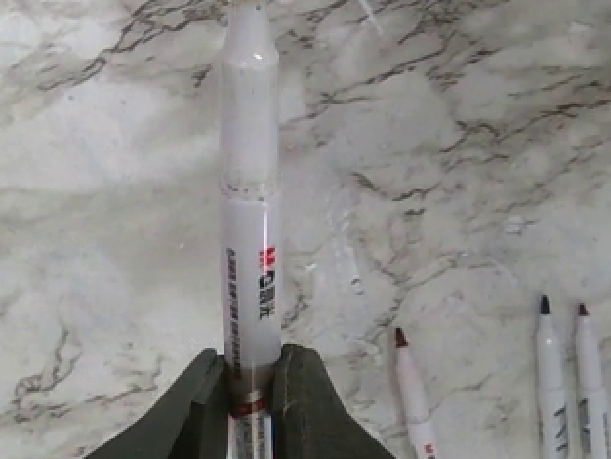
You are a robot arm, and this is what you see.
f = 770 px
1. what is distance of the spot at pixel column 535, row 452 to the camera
296 mm
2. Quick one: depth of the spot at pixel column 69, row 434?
252 mm
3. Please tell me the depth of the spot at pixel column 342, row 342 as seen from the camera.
268 mm
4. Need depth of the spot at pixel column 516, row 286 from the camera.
279 mm
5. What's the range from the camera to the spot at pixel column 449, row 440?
286 mm
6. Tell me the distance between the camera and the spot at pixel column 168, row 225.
246 mm
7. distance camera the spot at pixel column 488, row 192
269 mm
